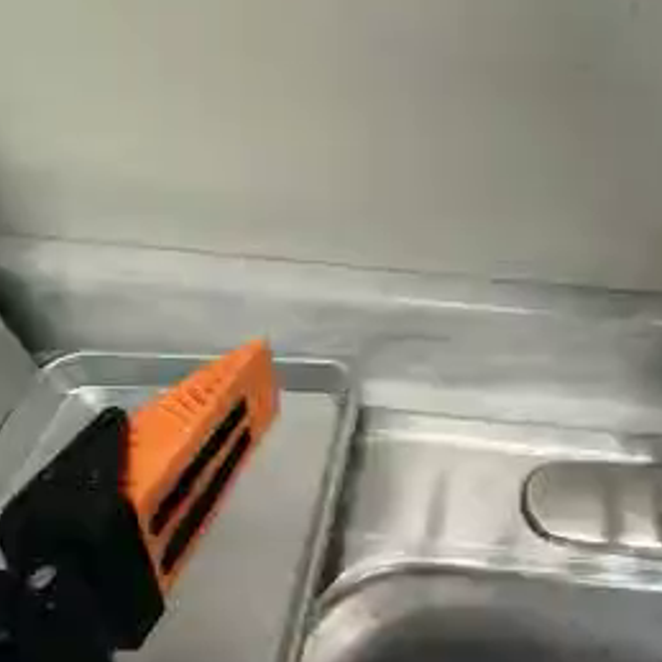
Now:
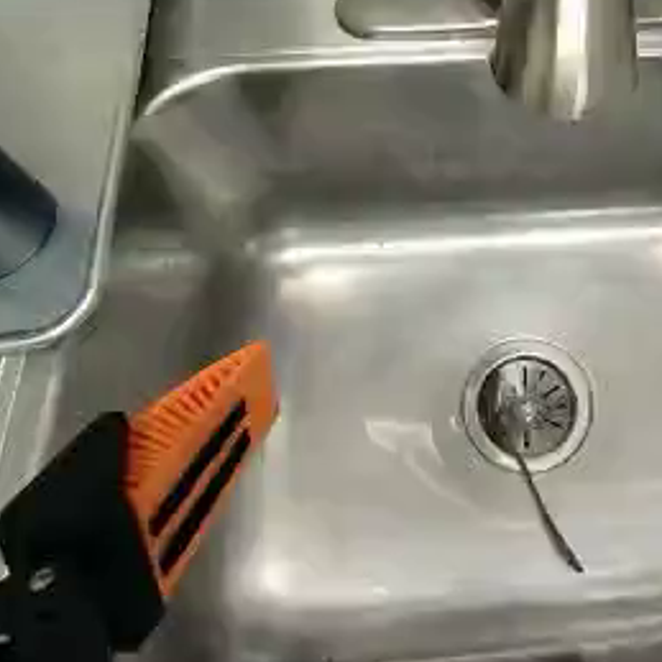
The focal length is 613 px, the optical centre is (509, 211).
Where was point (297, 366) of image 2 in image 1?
out of view
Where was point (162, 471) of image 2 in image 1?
on the gripper
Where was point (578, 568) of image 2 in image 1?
out of view
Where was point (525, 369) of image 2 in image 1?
out of view
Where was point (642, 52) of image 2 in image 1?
out of view
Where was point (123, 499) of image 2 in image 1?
on the gripper
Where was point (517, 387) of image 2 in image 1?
out of view
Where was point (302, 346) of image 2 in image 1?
out of view
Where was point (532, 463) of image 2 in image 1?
out of view
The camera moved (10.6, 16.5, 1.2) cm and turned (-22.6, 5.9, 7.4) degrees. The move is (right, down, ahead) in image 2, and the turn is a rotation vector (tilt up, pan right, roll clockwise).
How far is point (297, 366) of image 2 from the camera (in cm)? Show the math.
Match in image 1: out of view, so can't triangulate
Depth ≈ 52.9 cm
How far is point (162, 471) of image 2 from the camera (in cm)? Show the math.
Match in image 1: it moves with the camera, so can't triangulate
Depth ≈ 12.7 cm
